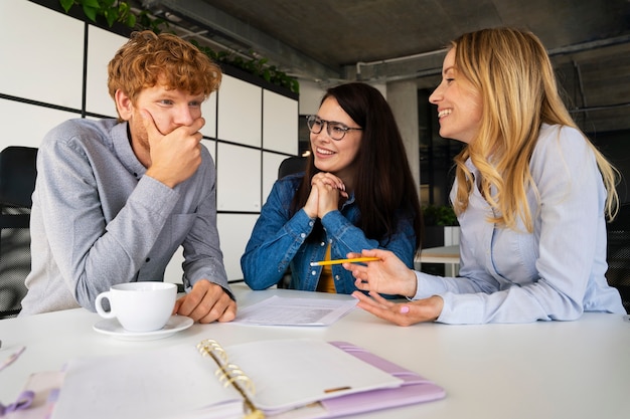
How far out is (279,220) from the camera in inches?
65.6

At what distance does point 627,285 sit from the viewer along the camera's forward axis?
1.43 metres

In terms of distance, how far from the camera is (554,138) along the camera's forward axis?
1.02 meters

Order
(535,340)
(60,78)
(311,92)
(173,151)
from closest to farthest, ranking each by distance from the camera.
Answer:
(535,340) → (173,151) → (60,78) → (311,92)

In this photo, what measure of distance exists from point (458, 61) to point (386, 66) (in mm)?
5642

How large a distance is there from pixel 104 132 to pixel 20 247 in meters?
0.42

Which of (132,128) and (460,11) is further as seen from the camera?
(460,11)

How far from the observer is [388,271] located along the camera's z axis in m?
1.01

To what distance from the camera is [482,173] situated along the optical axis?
1.11m

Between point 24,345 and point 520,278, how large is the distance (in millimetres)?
1017

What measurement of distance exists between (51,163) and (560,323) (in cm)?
112

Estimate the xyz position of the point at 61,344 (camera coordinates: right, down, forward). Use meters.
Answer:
(-0.39, 0.21, 0.69)

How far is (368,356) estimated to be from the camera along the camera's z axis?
1.88 ft

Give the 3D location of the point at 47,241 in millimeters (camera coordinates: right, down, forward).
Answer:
(-656, 79, 1101)

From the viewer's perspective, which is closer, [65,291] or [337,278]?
[65,291]

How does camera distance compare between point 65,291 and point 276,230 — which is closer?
point 65,291

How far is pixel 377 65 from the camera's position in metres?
6.58

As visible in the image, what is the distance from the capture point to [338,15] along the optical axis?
5.09 meters

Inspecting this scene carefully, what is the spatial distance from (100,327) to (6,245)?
0.71m

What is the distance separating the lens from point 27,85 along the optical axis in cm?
264

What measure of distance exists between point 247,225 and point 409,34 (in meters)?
3.30

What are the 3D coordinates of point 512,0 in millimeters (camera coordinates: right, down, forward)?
(2108, -2231, 4777)

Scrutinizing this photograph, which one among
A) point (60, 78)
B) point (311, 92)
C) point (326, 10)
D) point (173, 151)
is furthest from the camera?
point (311, 92)
